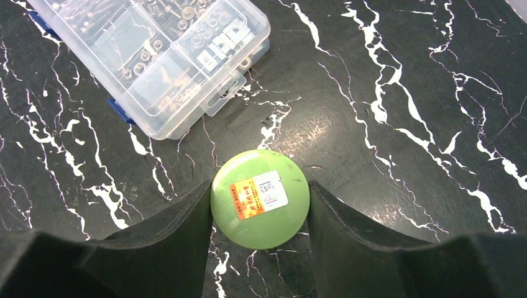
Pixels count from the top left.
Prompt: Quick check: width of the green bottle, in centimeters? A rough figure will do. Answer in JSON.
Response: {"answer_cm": 5}

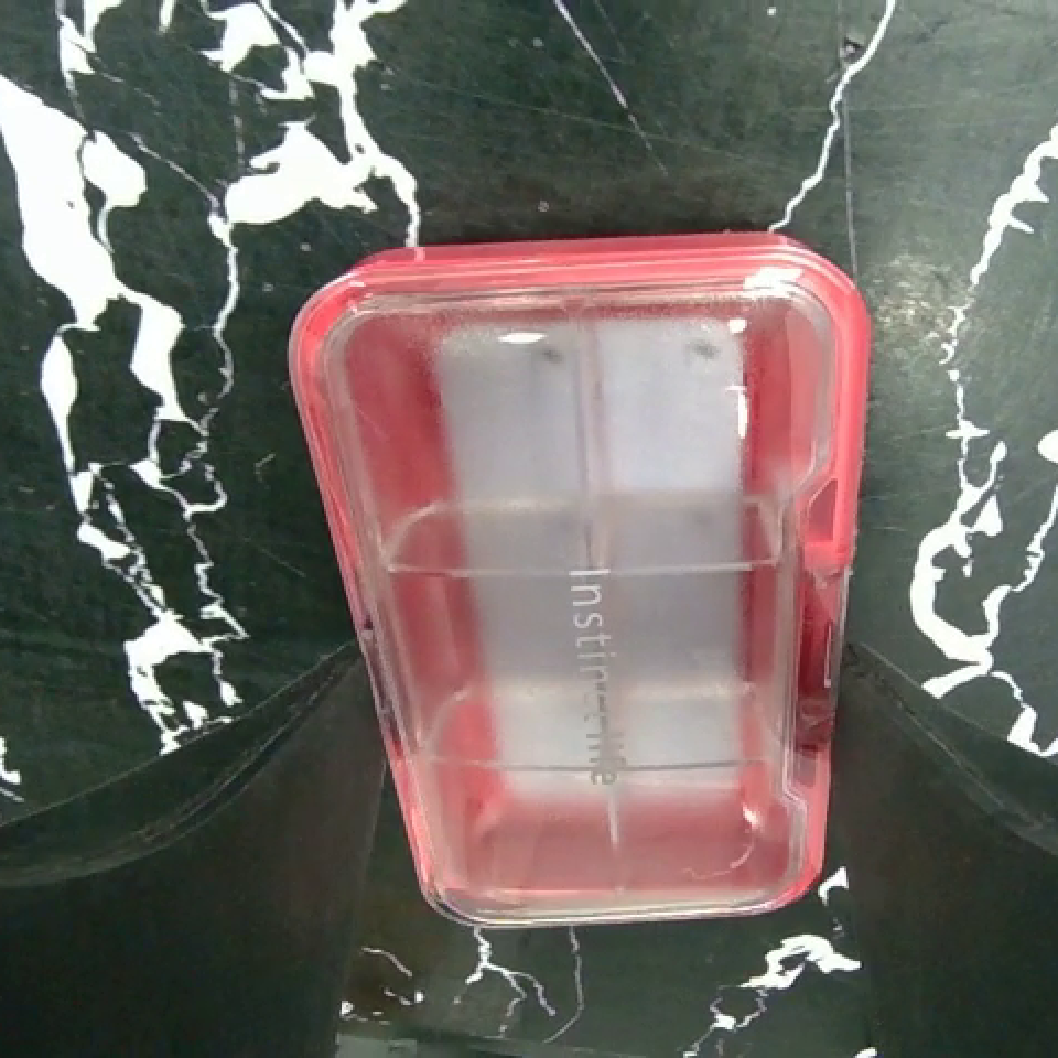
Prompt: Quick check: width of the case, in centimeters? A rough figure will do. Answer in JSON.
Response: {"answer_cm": 7}

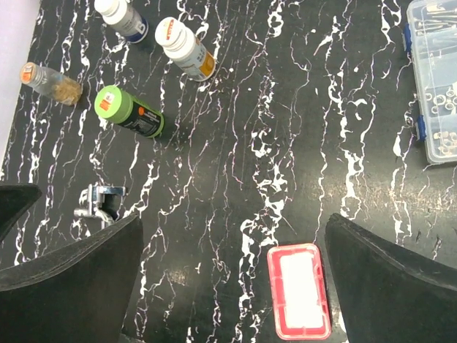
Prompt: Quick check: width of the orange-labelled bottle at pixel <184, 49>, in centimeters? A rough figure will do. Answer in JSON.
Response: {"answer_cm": 5}

